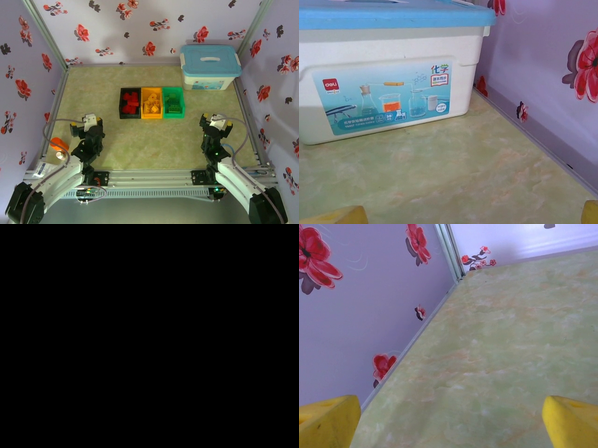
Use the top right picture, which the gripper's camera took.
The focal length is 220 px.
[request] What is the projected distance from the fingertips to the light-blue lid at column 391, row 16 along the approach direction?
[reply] 21 cm
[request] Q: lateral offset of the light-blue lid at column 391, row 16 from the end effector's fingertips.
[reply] left by 9 cm
